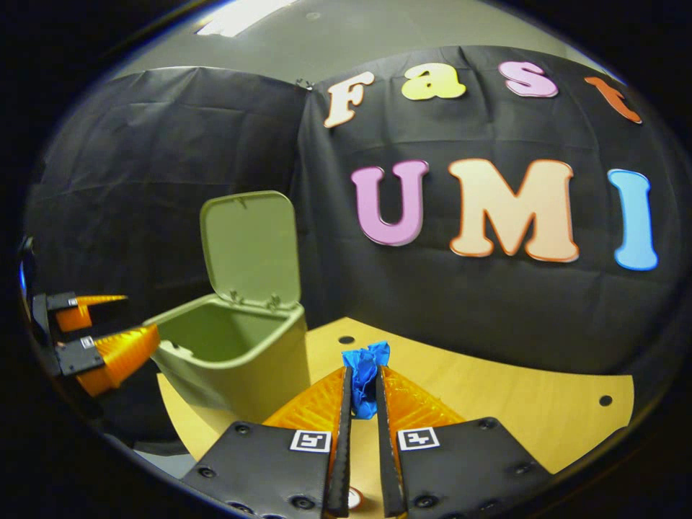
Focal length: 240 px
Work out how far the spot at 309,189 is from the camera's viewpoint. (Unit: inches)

37.8 inches

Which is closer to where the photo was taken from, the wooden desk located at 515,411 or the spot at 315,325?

The wooden desk located at 515,411

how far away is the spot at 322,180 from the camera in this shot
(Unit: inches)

35.4 inches

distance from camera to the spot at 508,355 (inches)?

18.2 inches

